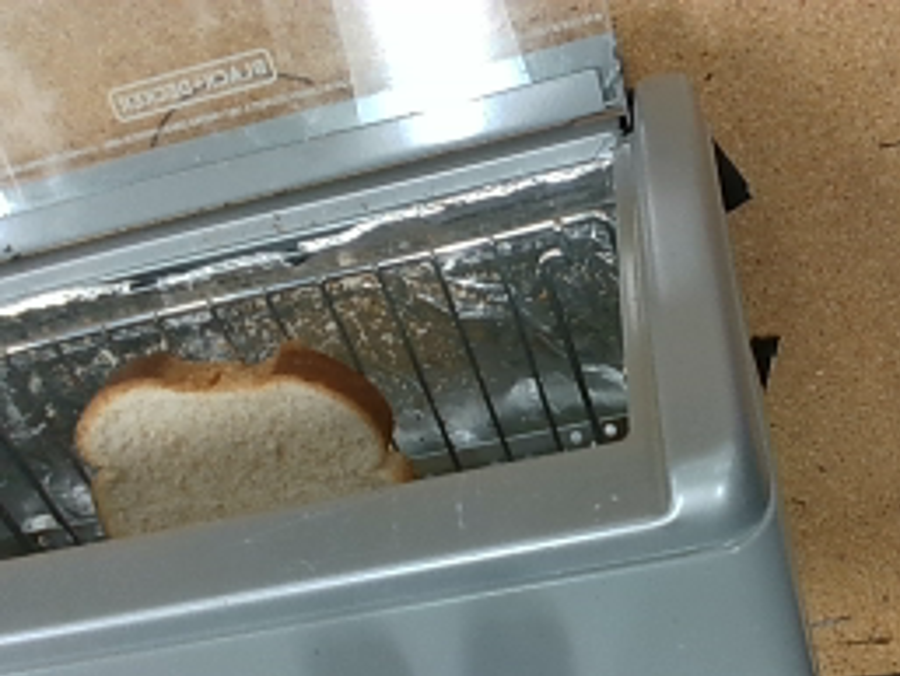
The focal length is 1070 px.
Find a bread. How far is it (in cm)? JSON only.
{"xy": [187, 443], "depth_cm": 34.0}
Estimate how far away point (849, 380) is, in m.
0.487
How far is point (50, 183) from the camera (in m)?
0.384
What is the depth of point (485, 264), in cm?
37.9
